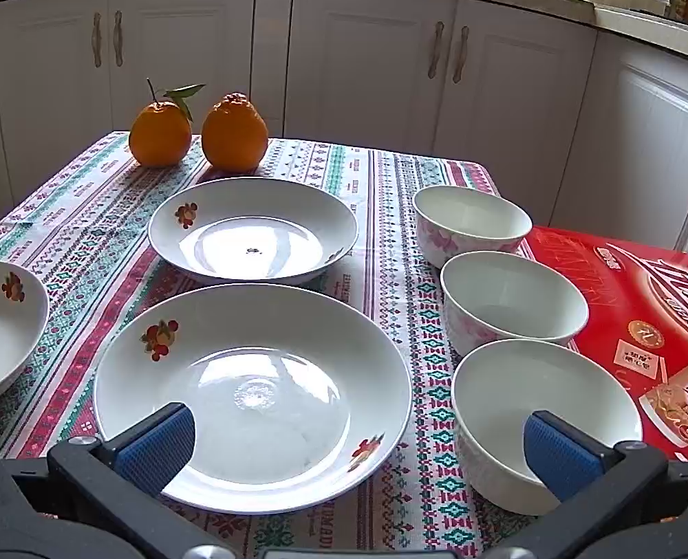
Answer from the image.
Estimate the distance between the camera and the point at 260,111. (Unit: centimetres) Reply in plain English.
The distance from the camera to the point at 260,111 is 119.9 cm.
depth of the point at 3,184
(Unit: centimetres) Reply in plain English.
The camera's distance to the point at 3,184 comes out to 126.2 cm.
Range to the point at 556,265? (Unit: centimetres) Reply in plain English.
The distance between the lens and the point at 556,265 is 50.8 cm.
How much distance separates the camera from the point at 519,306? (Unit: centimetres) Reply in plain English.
The distance between the lens and the point at 519,306 is 38.0 cm.
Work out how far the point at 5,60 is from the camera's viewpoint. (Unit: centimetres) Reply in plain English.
Measured from the camera, the point at 5,60 is 106.0 cm away.
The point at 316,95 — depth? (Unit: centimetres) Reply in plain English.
The point at 316,95 has a depth from the camera of 118.3 cm.
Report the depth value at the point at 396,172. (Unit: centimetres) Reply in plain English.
Looking through the camera, the point at 396,172 is about 64.3 cm away.
